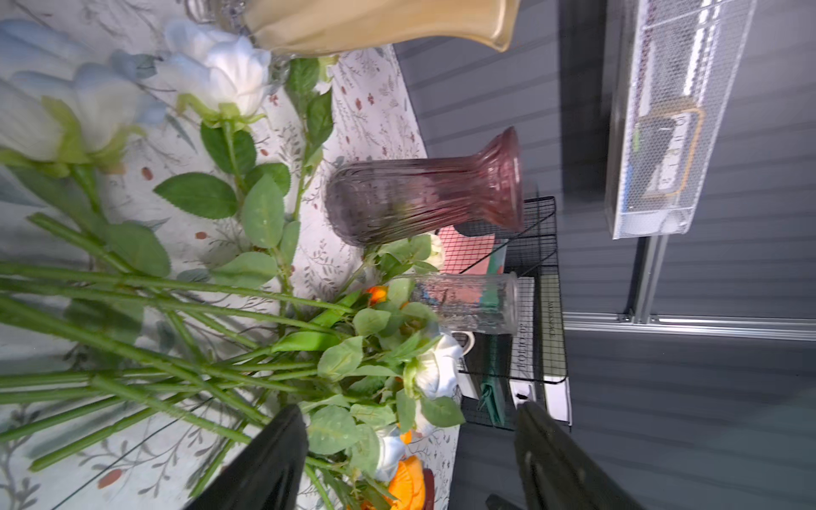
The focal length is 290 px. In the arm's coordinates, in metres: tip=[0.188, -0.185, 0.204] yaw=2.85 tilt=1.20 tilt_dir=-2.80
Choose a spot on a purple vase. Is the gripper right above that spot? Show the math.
Purple vase: pixel (392, 199)
Spot straight below the gripper: (152, 362)
Offset right in the picture ≈ 0.176 m
Offset up in the picture ≈ 0.132 m
Picture right, in the arm's axes = (cos(yaw), sin(yaw)) = (cos(2.85), sin(2.85)) = (-0.958, 0.287)
Picture up, in the arm's axes = (-sin(yaw), cos(yaw)) = (-0.287, -0.958)
Move = offset right × picture right + offset up × picture up = 0.176 × (-0.958, 0.287) + 0.132 × (-0.287, -0.958) = (-0.206, -0.076) m
Target = tip + move = (0.188, -0.185) + (-0.206, -0.076) = (-0.018, -0.261) m
Length of the move = √((-0.206)² + (-0.076)²) = 0.220 m
Lined up (within 0.02 m)? 0.220 ≥ 0.02, so no
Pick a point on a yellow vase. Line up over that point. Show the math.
Yellow vase: pixel (293, 27)
Spot straight below the gripper: (152, 362)
Offset right in the picture ≈ 0.044 m
Offset up in the picture ≈ 0.219 m
Picture right, in the arm's axes = (cos(yaw), sin(yaw)) = (cos(2.85), sin(2.85)) = (-0.958, 0.287)
Picture up, in the arm's axes = (-sin(yaw), cos(yaw)) = (-0.287, -0.958)
Move = offset right × picture right + offset up × picture up = 0.044 × (-0.958, 0.287) + 0.219 × (-0.287, -0.958) = (-0.105, -0.197) m
Target = tip + move = (0.188, -0.185) + (-0.105, -0.197) = (0.083, -0.382) m
Length of the move = √((-0.105)² + (-0.197)²) = 0.223 m
Lined up already (within 0.02 m)? 0.223 ≥ 0.02, so no
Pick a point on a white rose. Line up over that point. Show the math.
White rose: pixel (213, 66)
Spot straight below the gripper: (152, 362)
Offset right in the picture ≈ 0.009 m
Offset up in the picture ≈ 0.176 m
Picture right, in the arm's axes = (cos(yaw), sin(yaw)) = (cos(2.85), sin(2.85)) = (-0.958, 0.287)
Picture up, in the arm's axes = (-sin(yaw), cos(yaw)) = (-0.287, -0.958)
Move = offset right × picture right + offset up × picture up = 0.009 × (-0.958, 0.287) + 0.176 × (-0.287, -0.958) = (-0.059, -0.166) m
Target = tip + move = (0.188, -0.185) + (-0.059, -0.166) = (0.129, -0.351) m
Length of the move = √((-0.059)² + (-0.166)²) = 0.176 m
Lined up already (within 0.02 m)? 0.176 ≥ 0.02, so no
